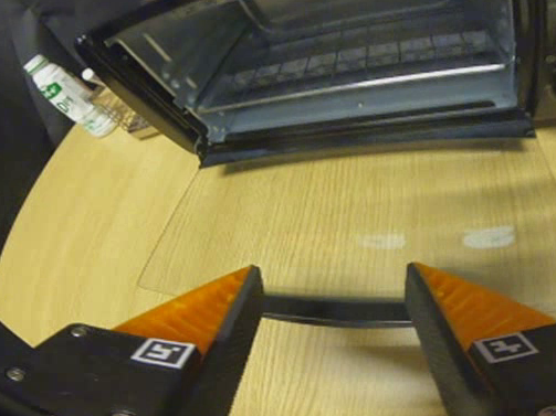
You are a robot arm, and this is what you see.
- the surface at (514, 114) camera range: 20.2 cm
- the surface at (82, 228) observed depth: 45.9 cm
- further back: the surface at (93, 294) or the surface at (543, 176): the surface at (93, 294)
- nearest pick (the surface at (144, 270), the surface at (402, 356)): the surface at (402, 356)
